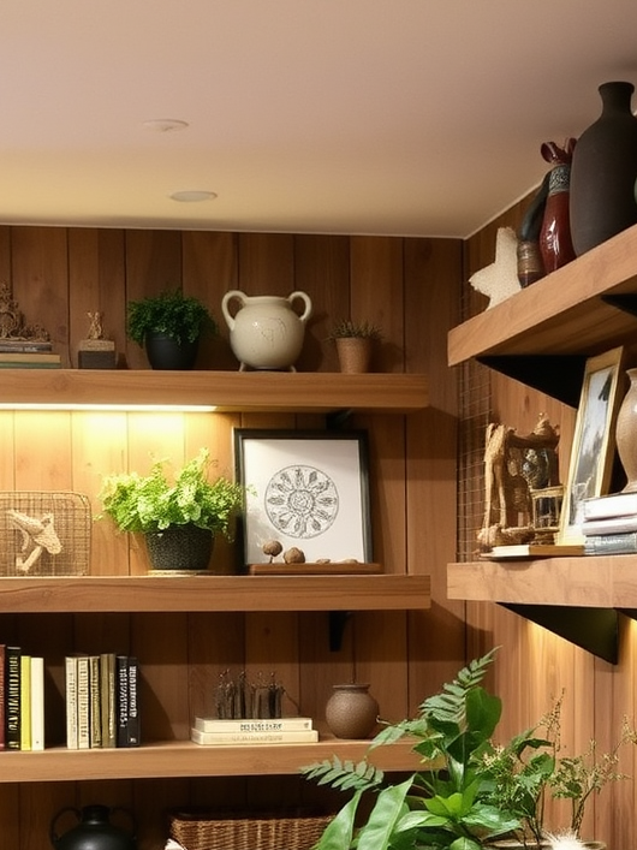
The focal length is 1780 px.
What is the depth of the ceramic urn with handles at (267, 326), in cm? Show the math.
Edge pixels: (221, 310), (311, 310)
Actual span ≈ 24.1 cm
Apparent span = 311 - 221 = 90 px
Depth = focal length * actual span / apparent span = 1780 * 24.1 / 90 = 476.6 cm
